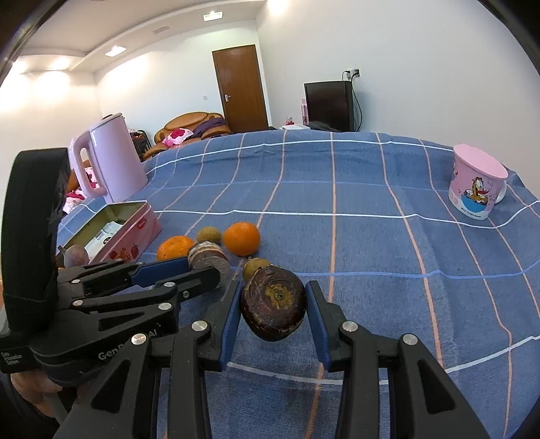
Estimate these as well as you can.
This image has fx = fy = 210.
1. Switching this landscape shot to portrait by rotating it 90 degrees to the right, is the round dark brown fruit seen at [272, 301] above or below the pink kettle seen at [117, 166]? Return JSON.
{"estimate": "below"}
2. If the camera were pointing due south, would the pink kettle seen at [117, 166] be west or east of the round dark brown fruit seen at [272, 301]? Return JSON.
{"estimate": "east"}
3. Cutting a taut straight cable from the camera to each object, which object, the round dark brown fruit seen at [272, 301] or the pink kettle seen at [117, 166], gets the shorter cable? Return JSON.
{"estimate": "the round dark brown fruit"}
